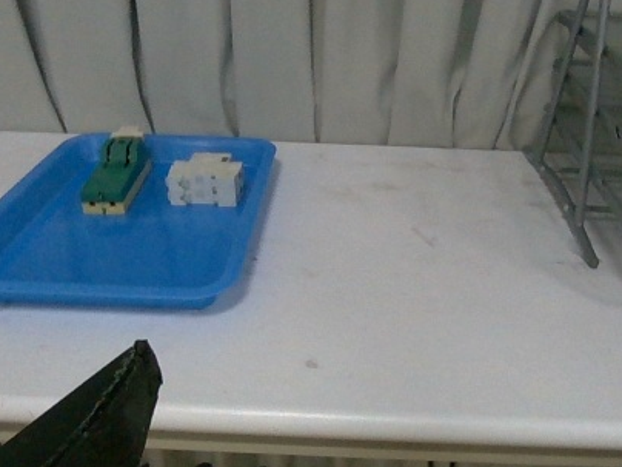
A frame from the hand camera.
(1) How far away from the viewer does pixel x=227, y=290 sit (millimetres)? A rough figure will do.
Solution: 513
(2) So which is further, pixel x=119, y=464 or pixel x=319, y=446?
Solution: pixel x=319, y=446
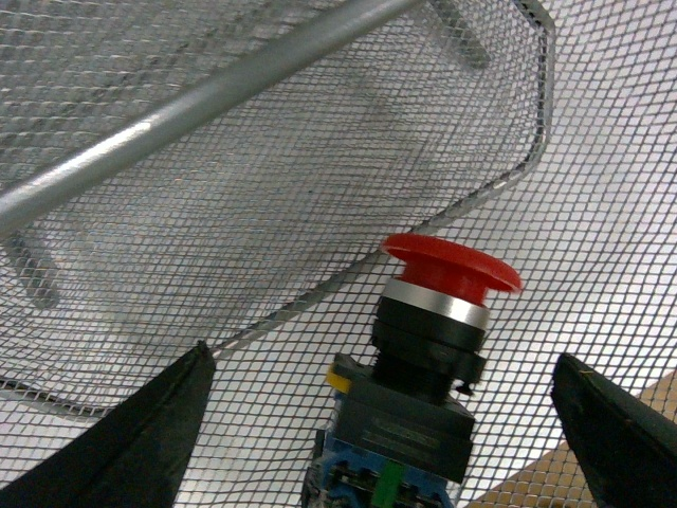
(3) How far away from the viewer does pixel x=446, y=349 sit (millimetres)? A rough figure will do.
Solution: 107
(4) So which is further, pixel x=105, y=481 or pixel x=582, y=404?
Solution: pixel x=582, y=404
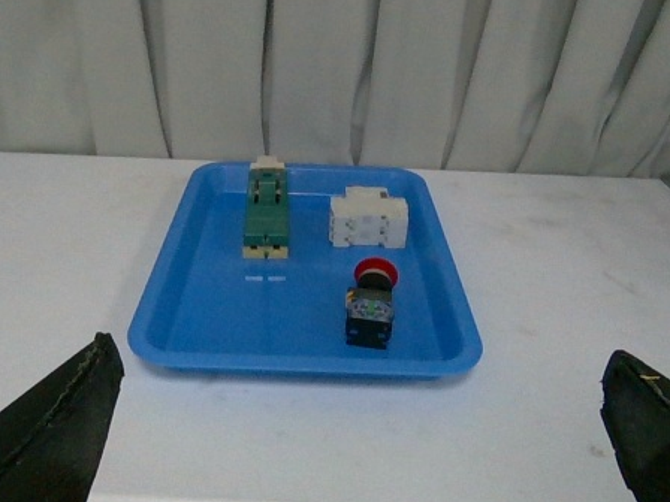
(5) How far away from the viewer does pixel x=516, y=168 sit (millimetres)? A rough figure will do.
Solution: 774
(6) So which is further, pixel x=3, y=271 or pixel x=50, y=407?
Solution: pixel x=3, y=271
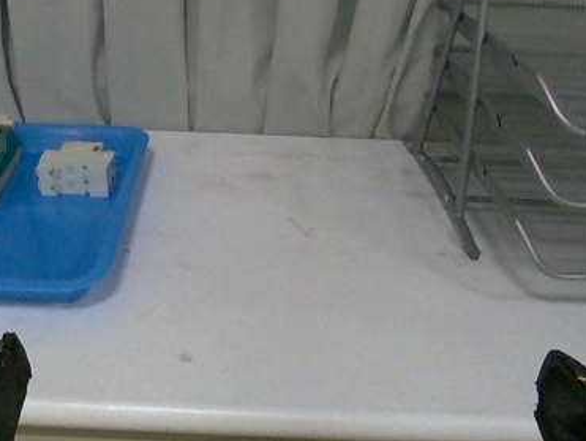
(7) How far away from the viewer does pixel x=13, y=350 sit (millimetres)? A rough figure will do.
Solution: 91
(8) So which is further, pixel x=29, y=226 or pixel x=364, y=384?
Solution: pixel x=29, y=226
